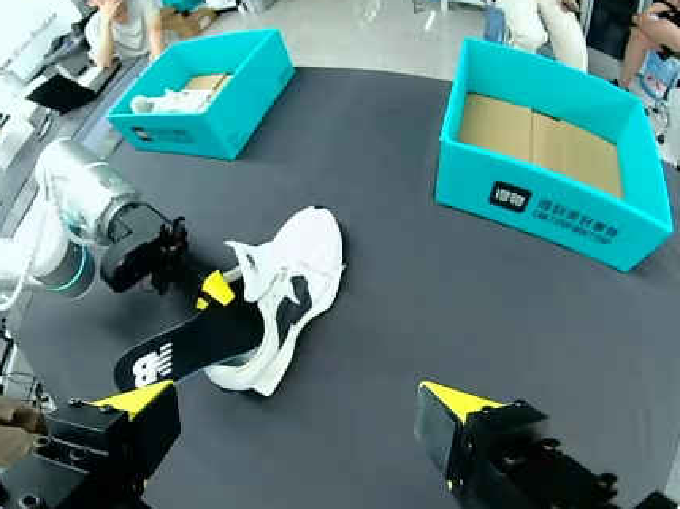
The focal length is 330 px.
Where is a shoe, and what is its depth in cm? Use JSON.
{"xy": [290, 273], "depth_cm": 42.4}
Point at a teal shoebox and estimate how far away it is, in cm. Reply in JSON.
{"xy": [254, 59], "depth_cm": 58.3}
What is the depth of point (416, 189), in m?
0.507
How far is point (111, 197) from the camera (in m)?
0.377
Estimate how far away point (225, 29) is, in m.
2.662
